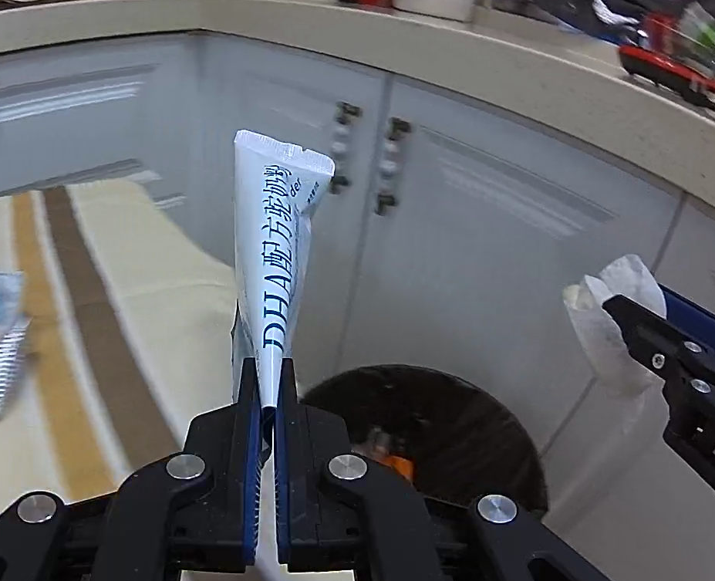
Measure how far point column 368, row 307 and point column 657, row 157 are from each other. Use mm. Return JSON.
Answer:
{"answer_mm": 426}
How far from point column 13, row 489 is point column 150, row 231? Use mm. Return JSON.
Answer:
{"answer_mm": 244}
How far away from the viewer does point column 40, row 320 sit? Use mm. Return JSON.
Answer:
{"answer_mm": 248}
